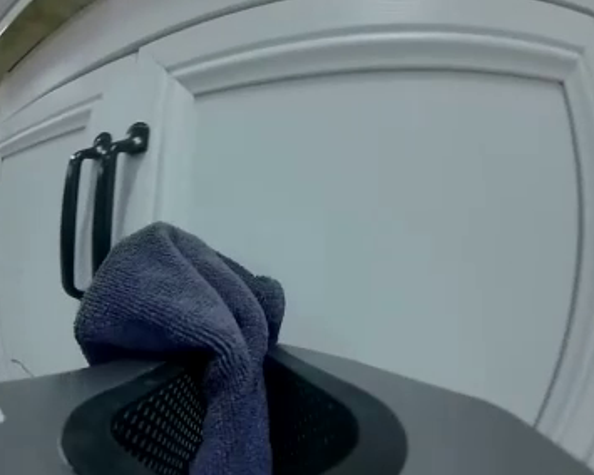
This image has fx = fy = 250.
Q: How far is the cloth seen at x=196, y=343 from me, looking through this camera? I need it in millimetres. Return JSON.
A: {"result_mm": 77}
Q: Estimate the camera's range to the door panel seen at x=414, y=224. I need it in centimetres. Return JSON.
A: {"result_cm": 10.4}
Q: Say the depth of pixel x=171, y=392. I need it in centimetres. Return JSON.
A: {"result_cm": 6.8}
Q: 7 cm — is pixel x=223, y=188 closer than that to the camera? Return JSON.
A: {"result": false}
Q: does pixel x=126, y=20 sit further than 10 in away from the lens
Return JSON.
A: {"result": false}
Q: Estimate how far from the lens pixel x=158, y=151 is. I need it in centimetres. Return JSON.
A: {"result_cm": 11.8}
